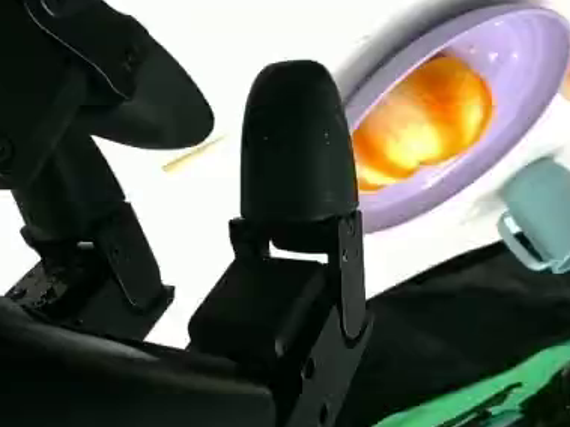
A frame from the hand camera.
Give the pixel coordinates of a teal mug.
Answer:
(x=554, y=220)
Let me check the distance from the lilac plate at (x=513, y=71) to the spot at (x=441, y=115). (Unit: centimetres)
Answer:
About 10.5 cm
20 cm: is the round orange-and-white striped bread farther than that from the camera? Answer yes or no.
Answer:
Yes
